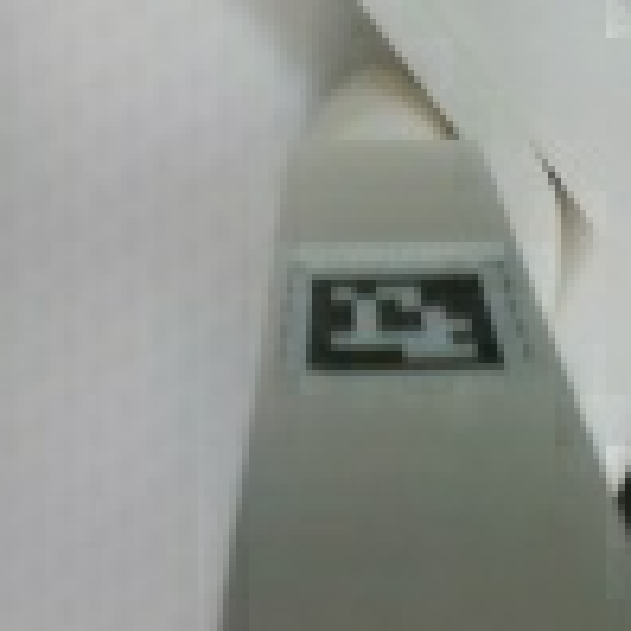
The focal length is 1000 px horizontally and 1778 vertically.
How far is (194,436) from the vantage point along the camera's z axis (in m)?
0.207

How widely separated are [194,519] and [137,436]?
1.5 cm

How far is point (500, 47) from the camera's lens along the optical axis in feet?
0.541

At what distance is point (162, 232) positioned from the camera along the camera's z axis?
20.0cm

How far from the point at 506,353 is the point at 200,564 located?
0.120 metres

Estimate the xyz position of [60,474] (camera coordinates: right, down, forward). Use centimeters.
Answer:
(-5.2, 1.8, 20.9)

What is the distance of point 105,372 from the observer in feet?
0.672

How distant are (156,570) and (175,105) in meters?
0.055

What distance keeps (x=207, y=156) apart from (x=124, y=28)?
0.021m

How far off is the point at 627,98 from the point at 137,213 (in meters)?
0.094

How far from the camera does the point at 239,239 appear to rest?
0.200m

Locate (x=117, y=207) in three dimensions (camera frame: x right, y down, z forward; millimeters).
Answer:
(-39, -12, 199)

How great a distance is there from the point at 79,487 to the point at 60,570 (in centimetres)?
1.1

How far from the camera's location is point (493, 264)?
4.65 inches

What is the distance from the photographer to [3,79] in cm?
19.6

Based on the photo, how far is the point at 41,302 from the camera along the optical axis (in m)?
0.203

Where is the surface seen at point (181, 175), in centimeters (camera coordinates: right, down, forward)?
(-2.6, -1.5, 19.8)

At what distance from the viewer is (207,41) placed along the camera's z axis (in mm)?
193
